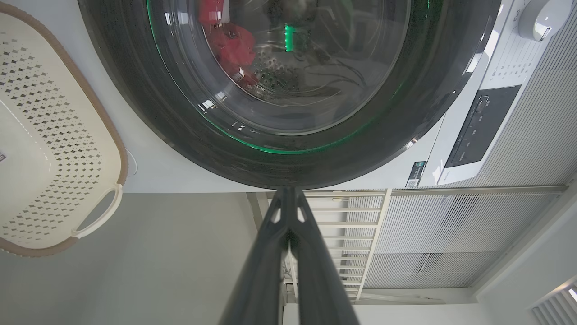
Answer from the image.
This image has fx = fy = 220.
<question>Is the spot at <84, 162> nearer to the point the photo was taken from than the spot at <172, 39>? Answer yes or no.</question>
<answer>No.</answer>
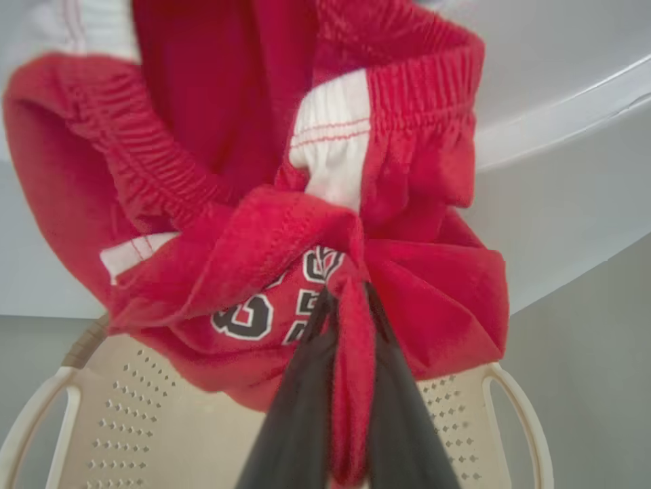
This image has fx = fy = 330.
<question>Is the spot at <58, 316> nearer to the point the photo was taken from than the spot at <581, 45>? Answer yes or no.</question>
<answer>No.</answer>
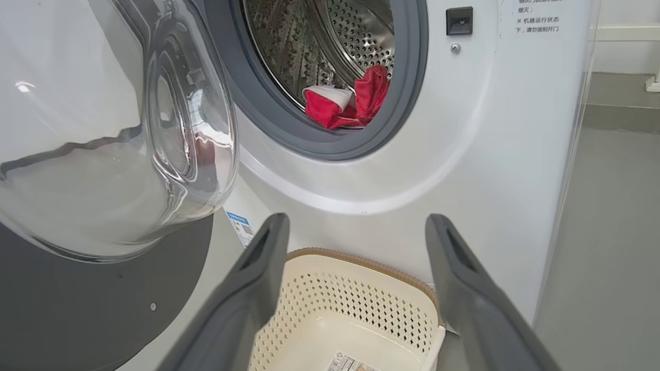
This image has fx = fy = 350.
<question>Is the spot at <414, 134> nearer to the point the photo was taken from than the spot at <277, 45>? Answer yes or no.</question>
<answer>Yes.</answer>
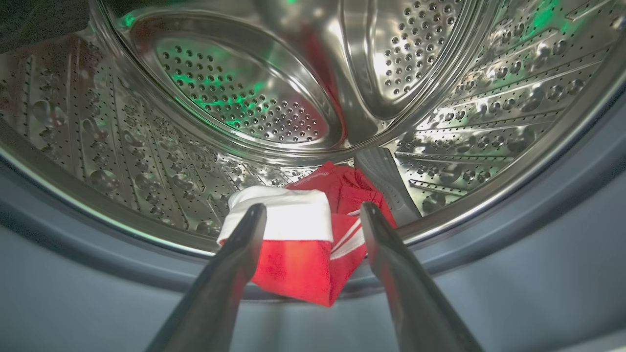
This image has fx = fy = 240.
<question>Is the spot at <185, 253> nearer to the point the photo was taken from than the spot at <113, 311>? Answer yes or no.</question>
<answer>No.</answer>
